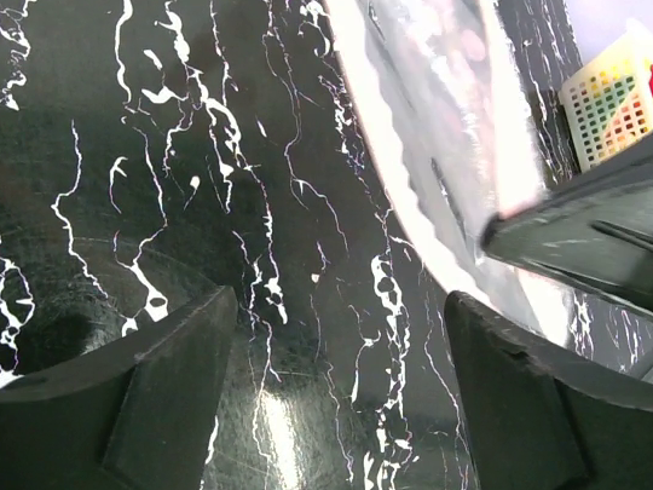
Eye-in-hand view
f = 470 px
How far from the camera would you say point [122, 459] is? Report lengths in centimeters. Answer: 7.3
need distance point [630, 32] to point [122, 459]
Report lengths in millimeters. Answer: 658
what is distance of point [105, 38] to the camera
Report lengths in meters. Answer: 0.235
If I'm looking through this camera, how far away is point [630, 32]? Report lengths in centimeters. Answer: 52.7
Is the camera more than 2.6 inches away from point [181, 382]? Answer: Yes.
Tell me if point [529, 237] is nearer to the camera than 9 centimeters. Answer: No.
